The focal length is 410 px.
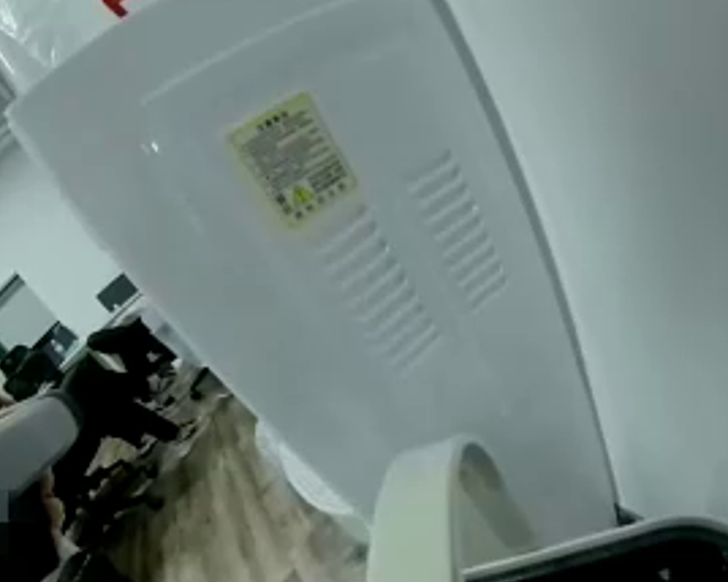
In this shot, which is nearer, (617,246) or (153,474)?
(617,246)

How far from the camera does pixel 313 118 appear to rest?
0.849 feet

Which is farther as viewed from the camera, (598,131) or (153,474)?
(153,474)

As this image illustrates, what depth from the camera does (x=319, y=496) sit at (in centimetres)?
37.6

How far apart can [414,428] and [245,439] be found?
155.9 centimetres

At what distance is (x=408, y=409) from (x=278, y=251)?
0.151 meters

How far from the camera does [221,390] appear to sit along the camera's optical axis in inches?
94.23

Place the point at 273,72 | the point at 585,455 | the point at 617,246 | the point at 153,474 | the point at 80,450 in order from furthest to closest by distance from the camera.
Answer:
the point at 153,474, the point at 80,450, the point at 585,455, the point at 617,246, the point at 273,72

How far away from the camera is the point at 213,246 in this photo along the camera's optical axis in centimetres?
24.1

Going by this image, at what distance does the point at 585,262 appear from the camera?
32.5 cm

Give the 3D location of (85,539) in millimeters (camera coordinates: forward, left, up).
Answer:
(1508, 1347, -1032)

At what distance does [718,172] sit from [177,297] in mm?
317

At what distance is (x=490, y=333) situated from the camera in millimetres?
333

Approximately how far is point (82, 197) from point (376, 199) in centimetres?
17.1

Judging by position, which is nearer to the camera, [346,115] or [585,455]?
[346,115]

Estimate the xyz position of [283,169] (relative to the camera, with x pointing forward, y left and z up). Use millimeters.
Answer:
(254, 48, 73)

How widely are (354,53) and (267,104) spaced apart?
2.64 inches

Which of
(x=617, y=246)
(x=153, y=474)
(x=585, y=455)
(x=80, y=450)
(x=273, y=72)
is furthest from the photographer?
(x=153, y=474)

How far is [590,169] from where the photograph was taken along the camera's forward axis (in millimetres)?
274

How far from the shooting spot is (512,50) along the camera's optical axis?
272 mm

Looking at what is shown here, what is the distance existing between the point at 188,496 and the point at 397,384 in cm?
165.3

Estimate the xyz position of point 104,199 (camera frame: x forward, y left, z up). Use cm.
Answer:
(21.4, 13.8, 5.5)

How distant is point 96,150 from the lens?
0.691 feet
